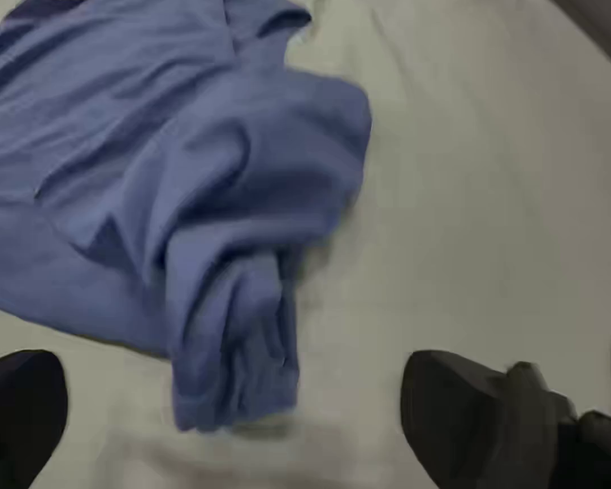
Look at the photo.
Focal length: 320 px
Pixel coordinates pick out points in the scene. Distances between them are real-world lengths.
Next, the distance between the point at x=487, y=207 and the point at x=371, y=95.
Answer: 104 mm.
How far does the camera sit from the point at x=112, y=107?
Answer: 178 mm.
Which one's further back, the point at x=109, y=176 or the point at x=502, y=148?
Answer: The point at x=502, y=148.
Which of the two, the point at x=487, y=207 or the point at x=371, y=95, is further from the camera?
Answer: The point at x=371, y=95.
How far back from the lens is the point at x=384, y=109?
Answer: 196 mm.
Estimate depth: the point at x=47, y=53.
Answer: 212 mm.
